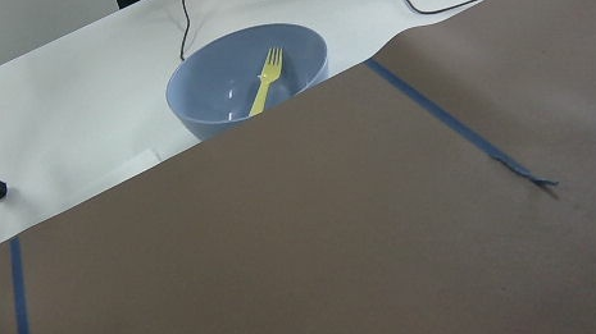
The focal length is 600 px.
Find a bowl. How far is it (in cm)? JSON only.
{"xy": [212, 88], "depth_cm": 68.4}
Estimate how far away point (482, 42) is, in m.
0.54
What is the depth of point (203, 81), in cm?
68.2
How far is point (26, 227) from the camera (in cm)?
70.1
